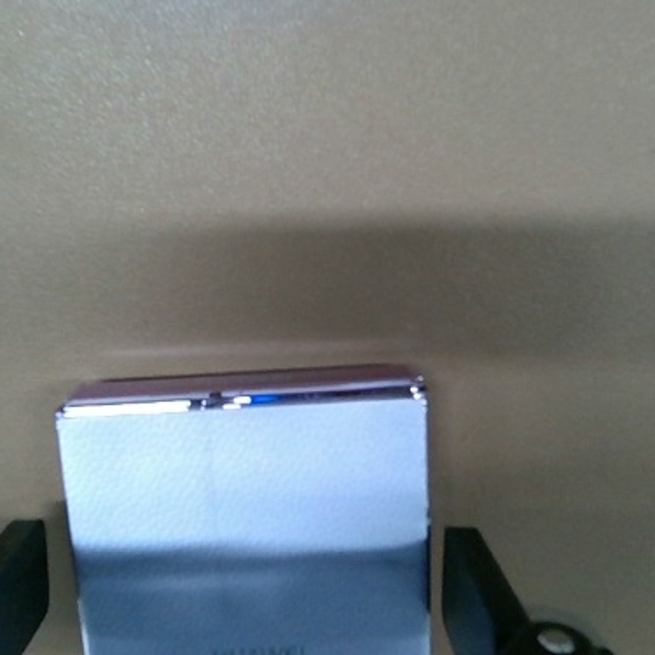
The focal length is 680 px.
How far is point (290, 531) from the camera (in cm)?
13.6
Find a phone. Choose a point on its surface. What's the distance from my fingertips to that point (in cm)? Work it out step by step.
Where the fingertips would meet: pixel (251, 542), depth ~ 16.4 cm
Phone: pixel (247, 507), depth ~ 13.5 cm
Ahead = object depth - fingertip depth = 13.5 - 16.4 = -2.9 cm
Right of the fingertips ~ 0.1 cm
Down from the fingertips ~ -1.8 cm
Total distance = sqrt(ahead**2 + right**2 + down**2) = sqrt((-2.9)**2 + 0.1**2 + (-1.8)**2) = 3.4 cm
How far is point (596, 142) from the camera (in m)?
0.137
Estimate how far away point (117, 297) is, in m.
0.145
